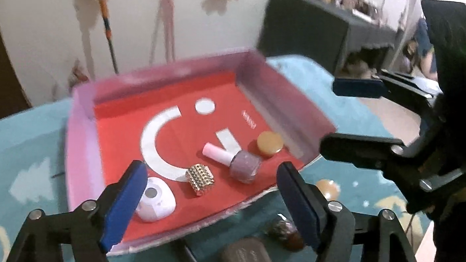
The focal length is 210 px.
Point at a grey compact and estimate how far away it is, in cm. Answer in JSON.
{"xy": [246, 260], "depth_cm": 16.2}
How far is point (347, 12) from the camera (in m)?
1.12
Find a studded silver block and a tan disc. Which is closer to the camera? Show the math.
Studded silver block: at (200, 179), depth ~ 22.2 cm
Tan disc: at (270, 144), depth ~ 27.3 cm
Compare the depths: 22.2 < 27.3
Closer: studded silver block
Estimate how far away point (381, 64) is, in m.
1.54
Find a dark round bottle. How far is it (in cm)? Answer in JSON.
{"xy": [286, 230], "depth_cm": 18.2}
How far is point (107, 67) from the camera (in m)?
1.17
